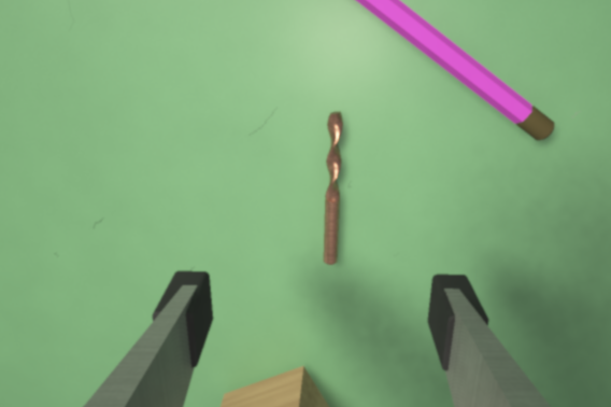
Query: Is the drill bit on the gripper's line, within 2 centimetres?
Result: Yes
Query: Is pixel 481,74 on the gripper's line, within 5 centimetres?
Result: No
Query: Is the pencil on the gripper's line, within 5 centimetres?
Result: No
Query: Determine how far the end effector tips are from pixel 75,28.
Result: Roughly 13.2 centimetres
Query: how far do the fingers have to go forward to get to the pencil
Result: Roughly 5.7 centimetres
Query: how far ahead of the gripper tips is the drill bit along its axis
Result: Roughly 6.2 centimetres
